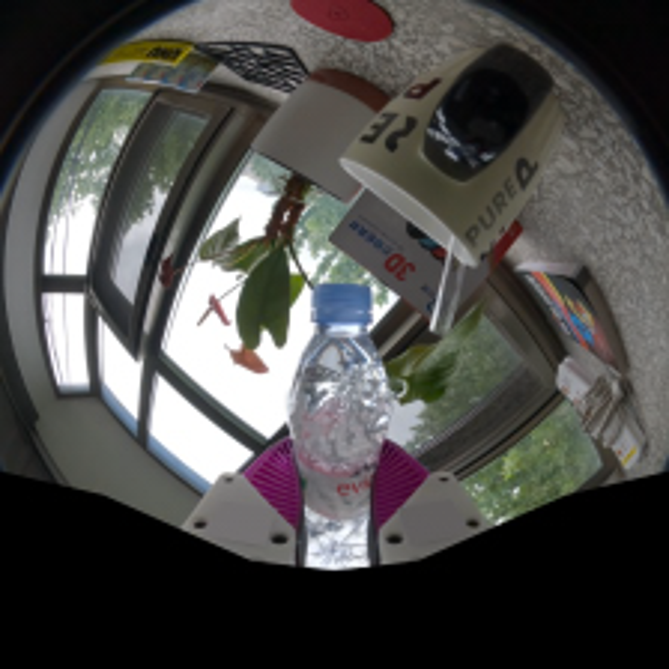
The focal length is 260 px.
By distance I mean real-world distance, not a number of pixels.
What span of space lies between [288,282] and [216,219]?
22.27 inches

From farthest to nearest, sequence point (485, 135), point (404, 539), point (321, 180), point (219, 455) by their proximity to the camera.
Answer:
point (219, 455) > point (321, 180) > point (404, 539) > point (485, 135)

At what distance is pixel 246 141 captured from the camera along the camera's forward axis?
586 millimetres

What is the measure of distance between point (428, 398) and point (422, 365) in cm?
5.2

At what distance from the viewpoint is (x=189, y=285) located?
2.765 ft

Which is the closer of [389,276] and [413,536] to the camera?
[413,536]

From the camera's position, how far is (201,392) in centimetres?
104.3

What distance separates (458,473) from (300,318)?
80.7 cm

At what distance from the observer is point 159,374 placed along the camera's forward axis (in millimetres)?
1032

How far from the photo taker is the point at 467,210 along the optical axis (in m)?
0.078

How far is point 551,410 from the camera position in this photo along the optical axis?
0.619m

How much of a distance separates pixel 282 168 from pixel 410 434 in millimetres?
971

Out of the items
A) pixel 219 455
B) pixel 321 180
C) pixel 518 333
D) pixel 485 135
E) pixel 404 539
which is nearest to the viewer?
pixel 485 135

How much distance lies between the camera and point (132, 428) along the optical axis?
141.9 cm

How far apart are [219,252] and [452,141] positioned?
43.2 cm

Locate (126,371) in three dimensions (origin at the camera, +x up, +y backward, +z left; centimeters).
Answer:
(-23.6, -120.7, 128.2)

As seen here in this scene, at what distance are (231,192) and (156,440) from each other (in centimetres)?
172.5

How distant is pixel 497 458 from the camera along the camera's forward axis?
2.600 ft

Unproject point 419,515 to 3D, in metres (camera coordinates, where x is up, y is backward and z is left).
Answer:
(-0.064, -0.072, -0.030)

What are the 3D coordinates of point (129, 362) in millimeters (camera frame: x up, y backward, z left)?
(-171, -1160, 1196)

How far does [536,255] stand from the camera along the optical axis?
12.23 inches

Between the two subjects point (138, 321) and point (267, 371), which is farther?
point (138, 321)

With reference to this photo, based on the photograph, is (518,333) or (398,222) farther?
(518,333)
